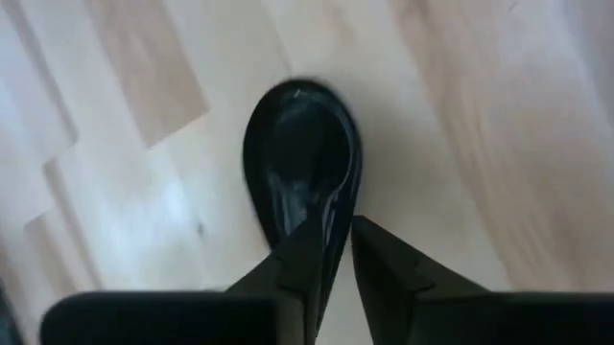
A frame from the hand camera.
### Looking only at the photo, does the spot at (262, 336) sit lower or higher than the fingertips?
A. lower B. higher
A. lower

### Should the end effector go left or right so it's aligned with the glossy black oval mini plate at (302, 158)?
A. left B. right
A. left

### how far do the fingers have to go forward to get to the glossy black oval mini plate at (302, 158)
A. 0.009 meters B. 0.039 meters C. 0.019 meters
C. 0.019 meters

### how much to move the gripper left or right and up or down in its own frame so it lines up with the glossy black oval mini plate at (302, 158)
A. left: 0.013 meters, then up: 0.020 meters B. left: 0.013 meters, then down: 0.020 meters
A. left: 0.013 meters, then up: 0.020 meters

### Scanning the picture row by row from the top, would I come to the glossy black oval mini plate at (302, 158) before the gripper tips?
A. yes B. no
A. yes

